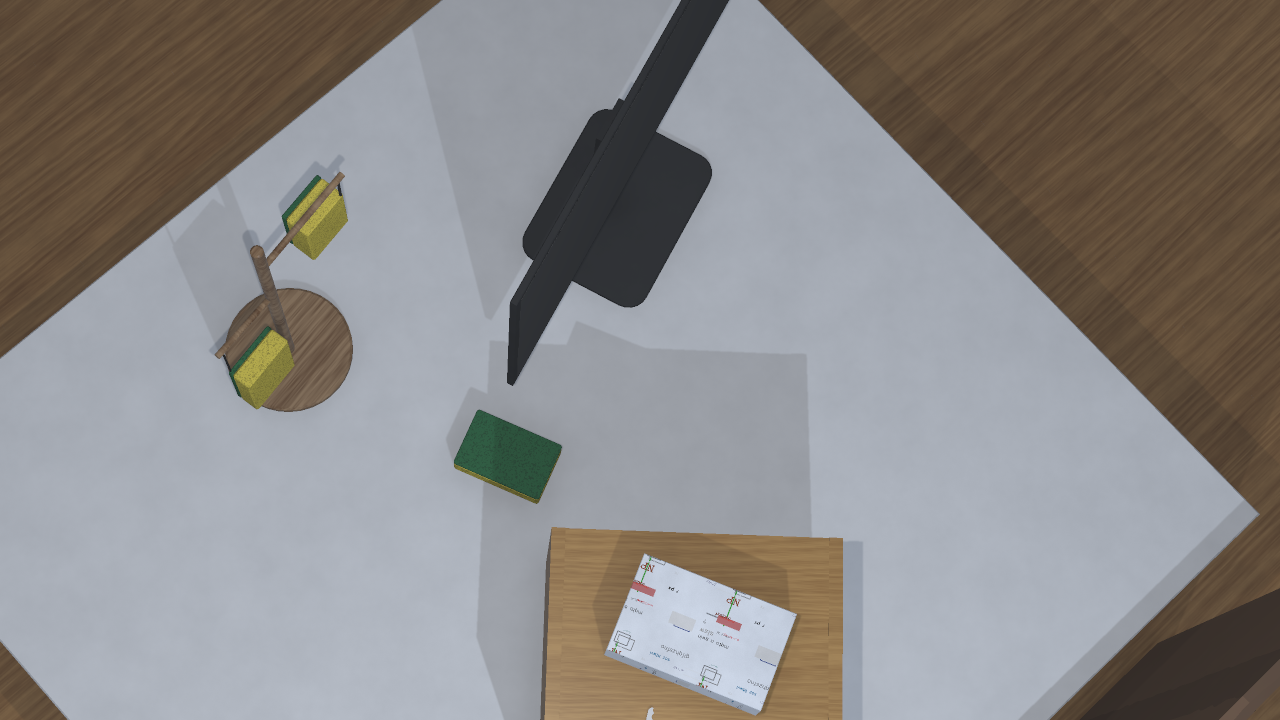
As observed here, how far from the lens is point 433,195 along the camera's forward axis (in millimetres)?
2804

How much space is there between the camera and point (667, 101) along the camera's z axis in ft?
8.865

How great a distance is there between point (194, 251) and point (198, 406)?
0.194 m

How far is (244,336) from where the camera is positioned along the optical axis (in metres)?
2.729

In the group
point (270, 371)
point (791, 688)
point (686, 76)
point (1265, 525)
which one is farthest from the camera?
point (1265, 525)

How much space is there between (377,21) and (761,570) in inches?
58.27

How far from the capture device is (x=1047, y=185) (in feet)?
11.870

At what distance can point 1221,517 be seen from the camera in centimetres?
276.7

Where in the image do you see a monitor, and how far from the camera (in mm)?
[616, 194], 2681 mm

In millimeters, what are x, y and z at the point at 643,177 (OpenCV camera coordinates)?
(4, -226, 2817)

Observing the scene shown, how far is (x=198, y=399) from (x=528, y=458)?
1.323ft

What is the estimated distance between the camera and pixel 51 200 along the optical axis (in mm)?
3504

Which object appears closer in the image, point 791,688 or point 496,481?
point 791,688

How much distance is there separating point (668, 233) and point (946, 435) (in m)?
0.421

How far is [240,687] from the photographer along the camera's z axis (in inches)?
103.92

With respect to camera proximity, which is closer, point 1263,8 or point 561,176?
point 561,176

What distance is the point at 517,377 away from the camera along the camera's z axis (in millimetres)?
2658

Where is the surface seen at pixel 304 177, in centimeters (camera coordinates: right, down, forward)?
(-41.3, -22.5, 279.9)
